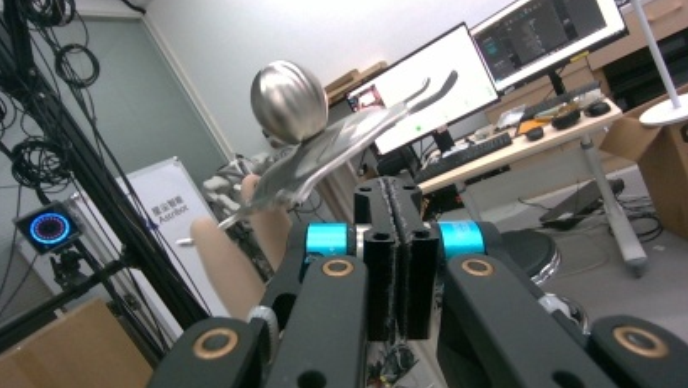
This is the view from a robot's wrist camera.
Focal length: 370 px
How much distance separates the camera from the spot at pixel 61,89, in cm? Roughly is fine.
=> About 131 cm.
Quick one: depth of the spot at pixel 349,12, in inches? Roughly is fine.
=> About 108 in.
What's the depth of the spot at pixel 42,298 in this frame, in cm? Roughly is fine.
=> About 219 cm.
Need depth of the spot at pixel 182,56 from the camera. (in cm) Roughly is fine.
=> About 337 cm.
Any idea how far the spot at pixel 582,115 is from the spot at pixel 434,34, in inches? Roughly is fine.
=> About 63 in.
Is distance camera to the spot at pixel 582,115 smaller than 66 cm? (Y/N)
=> N.
